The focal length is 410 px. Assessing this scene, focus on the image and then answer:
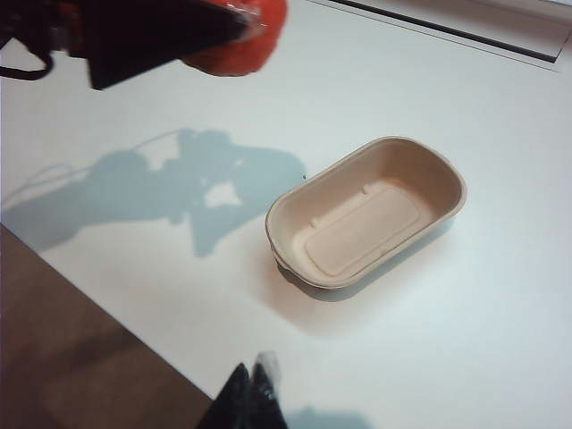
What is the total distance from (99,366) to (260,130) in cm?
91.4

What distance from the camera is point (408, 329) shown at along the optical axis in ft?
1.179

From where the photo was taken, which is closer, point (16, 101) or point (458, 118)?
point (458, 118)

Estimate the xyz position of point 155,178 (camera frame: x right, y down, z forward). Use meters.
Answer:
(-0.162, -0.042, 0.486)

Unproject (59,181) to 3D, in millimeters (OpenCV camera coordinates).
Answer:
(-283, -38, 498)

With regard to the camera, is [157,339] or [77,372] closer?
[157,339]

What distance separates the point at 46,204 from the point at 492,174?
50.7 centimetres

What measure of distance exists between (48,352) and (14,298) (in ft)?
0.771

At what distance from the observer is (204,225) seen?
1.447 ft

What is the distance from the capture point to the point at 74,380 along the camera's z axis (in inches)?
42.93

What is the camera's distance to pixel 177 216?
0.451 metres

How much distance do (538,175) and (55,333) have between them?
4.073ft

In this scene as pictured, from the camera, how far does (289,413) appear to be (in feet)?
1.087

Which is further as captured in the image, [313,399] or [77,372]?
[77,372]

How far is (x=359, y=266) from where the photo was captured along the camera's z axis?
1.292 ft

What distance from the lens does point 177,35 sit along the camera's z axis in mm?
208

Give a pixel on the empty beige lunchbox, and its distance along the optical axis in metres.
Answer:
(357, 228), 0.418 metres

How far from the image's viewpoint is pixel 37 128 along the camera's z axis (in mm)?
558
